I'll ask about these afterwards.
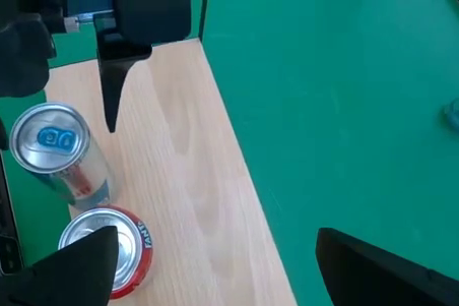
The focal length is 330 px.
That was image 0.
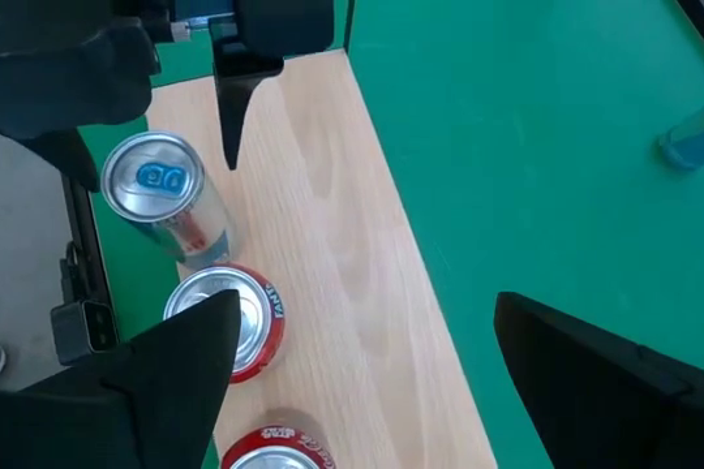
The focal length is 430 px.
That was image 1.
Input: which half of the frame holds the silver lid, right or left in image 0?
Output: Left.
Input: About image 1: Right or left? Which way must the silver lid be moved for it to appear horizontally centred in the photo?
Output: Right.
